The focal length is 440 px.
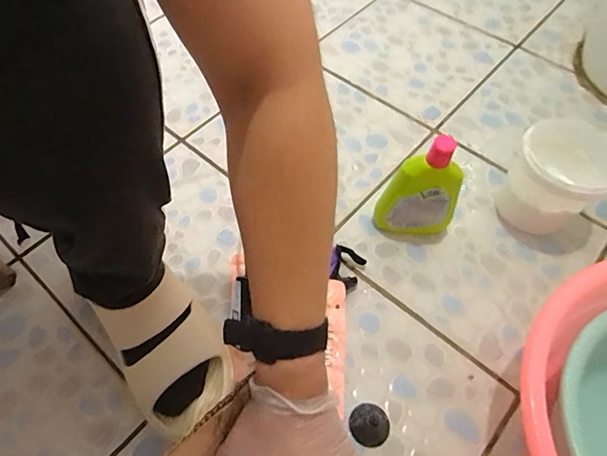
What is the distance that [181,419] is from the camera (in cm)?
46.9

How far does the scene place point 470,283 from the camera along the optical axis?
0.604 m

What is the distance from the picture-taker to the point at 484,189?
68.8 cm

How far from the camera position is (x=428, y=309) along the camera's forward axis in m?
0.579

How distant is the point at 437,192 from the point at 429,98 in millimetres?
325

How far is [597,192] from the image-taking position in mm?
548

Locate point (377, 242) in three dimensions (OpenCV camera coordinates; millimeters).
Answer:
(104, 20, 630)

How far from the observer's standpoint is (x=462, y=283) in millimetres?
603

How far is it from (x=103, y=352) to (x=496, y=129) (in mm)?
692

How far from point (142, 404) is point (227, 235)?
9.81 inches

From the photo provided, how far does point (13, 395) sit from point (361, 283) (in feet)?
1.460

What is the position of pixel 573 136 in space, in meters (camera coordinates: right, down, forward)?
(0.370, -0.125, 0.630)

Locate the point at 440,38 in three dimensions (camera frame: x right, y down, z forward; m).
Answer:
(0.271, -0.378, 0.897)

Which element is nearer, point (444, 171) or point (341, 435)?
point (341, 435)

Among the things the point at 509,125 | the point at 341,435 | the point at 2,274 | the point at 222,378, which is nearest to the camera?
the point at 341,435

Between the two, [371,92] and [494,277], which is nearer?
[494,277]

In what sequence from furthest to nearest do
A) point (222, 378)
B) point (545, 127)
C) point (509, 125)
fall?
point (509, 125), point (545, 127), point (222, 378)

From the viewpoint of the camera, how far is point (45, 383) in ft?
1.646

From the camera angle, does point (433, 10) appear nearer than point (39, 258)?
No

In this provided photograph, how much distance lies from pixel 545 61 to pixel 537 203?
0.405 metres

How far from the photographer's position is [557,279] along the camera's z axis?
615 millimetres

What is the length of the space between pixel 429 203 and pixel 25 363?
0.540 m

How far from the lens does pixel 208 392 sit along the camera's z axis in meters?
0.485
